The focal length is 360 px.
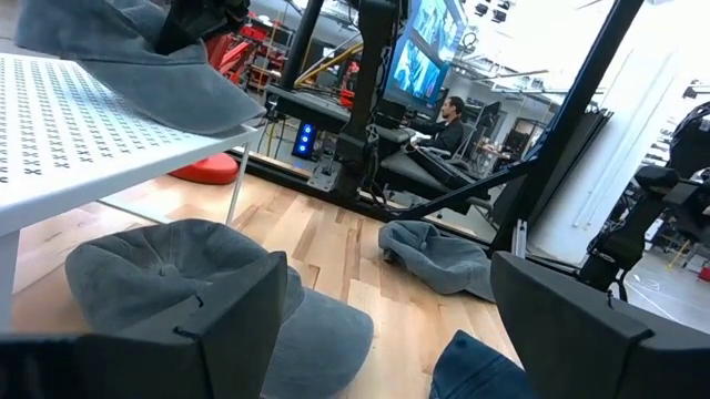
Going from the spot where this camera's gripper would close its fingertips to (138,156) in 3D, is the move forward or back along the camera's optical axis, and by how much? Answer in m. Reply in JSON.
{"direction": "forward", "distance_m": 0.121}

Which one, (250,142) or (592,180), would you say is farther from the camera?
(592,180)

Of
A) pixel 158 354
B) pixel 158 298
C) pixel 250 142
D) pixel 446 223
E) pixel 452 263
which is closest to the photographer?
pixel 158 354

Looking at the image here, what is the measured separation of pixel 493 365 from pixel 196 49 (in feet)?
1.29

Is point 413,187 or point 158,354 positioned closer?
point 158,354

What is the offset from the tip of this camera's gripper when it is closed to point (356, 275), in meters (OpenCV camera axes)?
(-0.012, 0.087, 0.412)

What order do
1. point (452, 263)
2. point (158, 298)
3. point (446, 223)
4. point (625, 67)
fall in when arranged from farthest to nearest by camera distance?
point (625, 67)
point (446, 223)
point (452, 263)
point (158, 298)

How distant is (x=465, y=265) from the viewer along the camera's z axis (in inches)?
23.16

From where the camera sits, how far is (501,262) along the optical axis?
0.330 ft

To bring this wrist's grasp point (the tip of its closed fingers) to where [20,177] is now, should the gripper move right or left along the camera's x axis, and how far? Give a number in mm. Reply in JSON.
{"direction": "left", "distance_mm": 164}

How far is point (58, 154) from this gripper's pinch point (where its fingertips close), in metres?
0.20

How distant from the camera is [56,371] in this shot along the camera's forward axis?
36mm

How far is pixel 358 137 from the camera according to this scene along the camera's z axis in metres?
0.72

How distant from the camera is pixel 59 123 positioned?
23.4cm

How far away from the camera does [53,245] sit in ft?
1.17

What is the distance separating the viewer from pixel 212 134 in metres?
0.34

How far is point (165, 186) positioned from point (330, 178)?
36.0 centimetres

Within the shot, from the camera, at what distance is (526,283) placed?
0.09 metres

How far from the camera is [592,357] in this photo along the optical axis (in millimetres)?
67

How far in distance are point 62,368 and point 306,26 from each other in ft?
3.98

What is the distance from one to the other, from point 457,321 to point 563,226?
11.636 feet

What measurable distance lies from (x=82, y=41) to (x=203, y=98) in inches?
3.67

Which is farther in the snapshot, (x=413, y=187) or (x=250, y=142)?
(x=413, y=187)

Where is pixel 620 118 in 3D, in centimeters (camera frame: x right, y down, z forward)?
(238.2, -76.5, 322.3)

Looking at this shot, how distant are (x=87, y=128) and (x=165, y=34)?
0.416 feet

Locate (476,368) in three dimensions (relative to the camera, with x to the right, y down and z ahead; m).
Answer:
(0.106, 0.149, 0.319)

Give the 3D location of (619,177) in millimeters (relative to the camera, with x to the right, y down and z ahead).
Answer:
(2379, -222, 3234)
